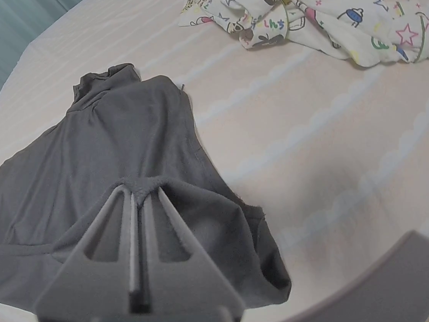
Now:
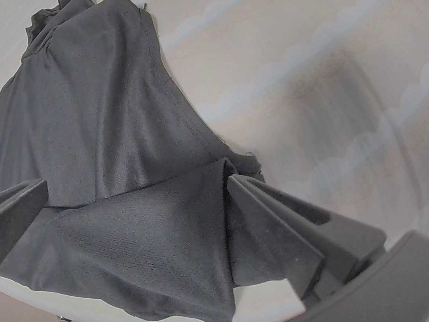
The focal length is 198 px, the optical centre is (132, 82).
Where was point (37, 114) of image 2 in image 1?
[78, 162]
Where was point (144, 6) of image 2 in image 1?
[182, 86]
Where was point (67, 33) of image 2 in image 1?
[115, 99]
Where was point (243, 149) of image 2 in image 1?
[252, 202]
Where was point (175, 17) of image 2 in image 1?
[207, 99]
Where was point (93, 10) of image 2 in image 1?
[142, 86]
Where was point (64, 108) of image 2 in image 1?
[107, 161]
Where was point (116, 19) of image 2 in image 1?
[161, 96]
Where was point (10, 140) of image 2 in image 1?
[46, 181]
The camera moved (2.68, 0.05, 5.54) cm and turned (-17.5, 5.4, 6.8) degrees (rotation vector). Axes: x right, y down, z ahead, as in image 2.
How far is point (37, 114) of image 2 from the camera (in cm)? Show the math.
Same point in image 1: (78, 162)
Lens distortion: too large to triangulate
Depth ≈ 24.9 cm
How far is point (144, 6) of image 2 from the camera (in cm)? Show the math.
Same point in image 1: (182, 86)
Lens distortion: small
Without the rotation = (182, 86) rotated by (17.5, -5.4, -6.8) degrees = (161, 19)
Disparity in x = 161 − 144 = 17 px
Pixels from centre = 161 − 132 = 29 px
Depth = (focal length × move right − pixels from centre × move ahead) / disparity = (198 × 2.68 − 29 × 5.54) / 17 = (530.64 − 160.66) / 17 = 369.98 / 17 = 21.8 cm
